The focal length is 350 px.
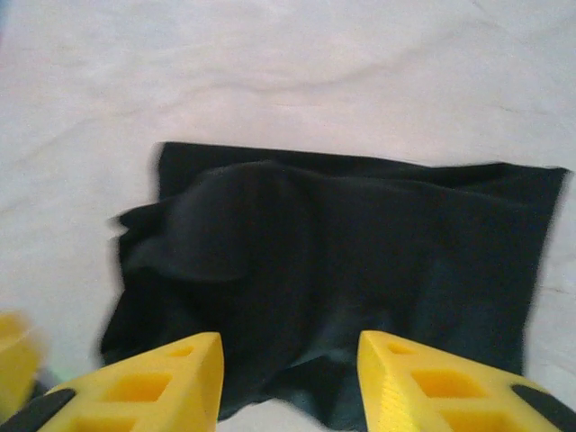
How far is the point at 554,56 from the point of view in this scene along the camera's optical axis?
0.739ft

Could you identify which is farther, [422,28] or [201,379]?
[422,28]

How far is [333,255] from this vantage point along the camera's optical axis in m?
0.235

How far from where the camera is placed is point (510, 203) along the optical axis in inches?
8.63

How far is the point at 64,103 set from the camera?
0.382m

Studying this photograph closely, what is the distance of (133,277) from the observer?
0.255 meters

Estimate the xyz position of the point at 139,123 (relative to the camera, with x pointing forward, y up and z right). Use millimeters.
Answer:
(345, 92, -141)

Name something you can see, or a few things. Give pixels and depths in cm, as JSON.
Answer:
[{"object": "cloth", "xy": [341, 253], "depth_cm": 23.4}]

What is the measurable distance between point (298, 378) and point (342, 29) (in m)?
0.262

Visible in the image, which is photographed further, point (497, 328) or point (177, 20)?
point (177, 20)

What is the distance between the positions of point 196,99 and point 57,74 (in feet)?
0.623

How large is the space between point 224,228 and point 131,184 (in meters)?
0.173

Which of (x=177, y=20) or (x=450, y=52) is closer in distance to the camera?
(x=450, y=52)

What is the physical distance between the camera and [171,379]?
68mm

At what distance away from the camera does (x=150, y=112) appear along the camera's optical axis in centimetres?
34.0

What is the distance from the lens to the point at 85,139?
0.371m

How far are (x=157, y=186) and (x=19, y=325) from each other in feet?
0.516

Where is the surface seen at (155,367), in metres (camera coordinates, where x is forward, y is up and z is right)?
(0.072, -0.031, -0.026)
